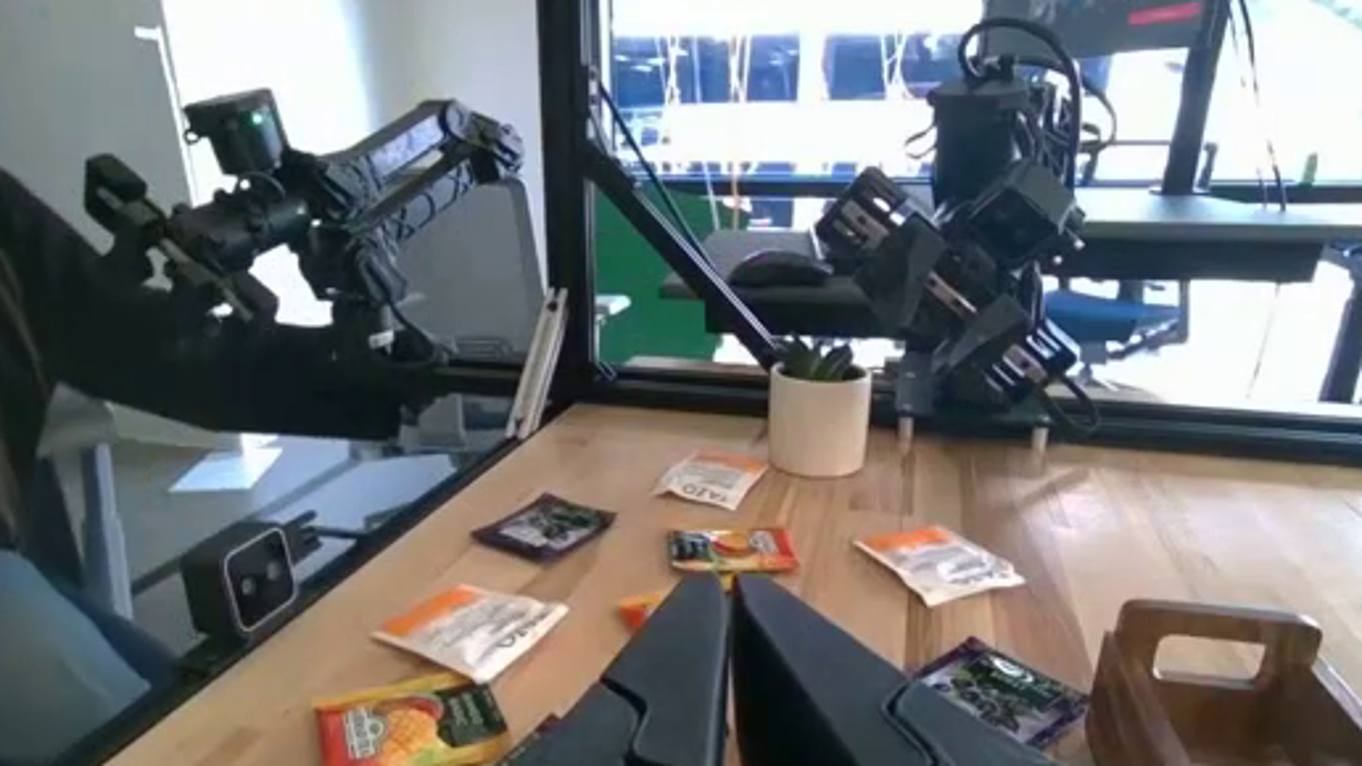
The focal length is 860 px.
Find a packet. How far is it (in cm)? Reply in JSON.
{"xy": [415, 730], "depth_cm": 36.9}
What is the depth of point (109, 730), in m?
0.373
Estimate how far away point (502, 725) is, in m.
0.376
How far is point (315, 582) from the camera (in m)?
0.476
